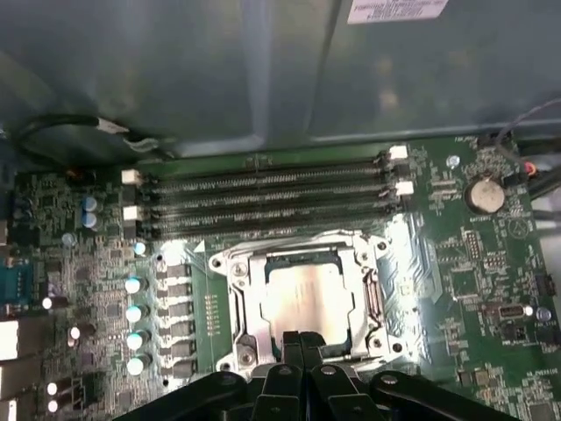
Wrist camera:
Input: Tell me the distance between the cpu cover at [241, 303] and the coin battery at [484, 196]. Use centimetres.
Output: 15.2 centimetres
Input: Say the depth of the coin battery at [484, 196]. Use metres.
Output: 0.201 metres
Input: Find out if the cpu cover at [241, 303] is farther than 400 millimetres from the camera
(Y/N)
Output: N
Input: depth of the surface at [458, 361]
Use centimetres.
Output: 19.1 centimetres
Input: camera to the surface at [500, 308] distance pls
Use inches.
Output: 7.3 inches
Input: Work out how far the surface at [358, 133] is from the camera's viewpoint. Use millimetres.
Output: 202 millimetres
